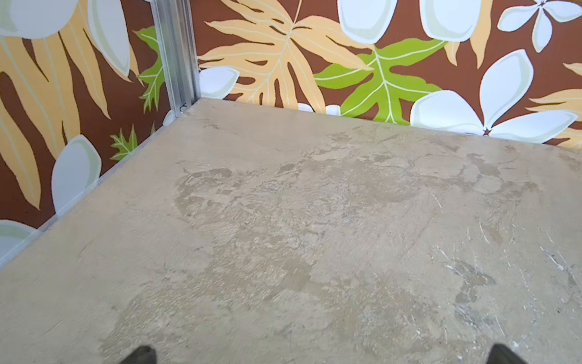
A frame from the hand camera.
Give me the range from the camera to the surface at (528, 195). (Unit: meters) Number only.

0.33

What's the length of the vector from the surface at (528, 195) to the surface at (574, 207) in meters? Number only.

0.04

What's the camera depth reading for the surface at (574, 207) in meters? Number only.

0.32

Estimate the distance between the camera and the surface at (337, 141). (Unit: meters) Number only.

0.42

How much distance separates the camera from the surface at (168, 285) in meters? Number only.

0.25

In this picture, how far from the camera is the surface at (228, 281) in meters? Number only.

0.26

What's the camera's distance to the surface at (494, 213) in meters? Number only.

0.31

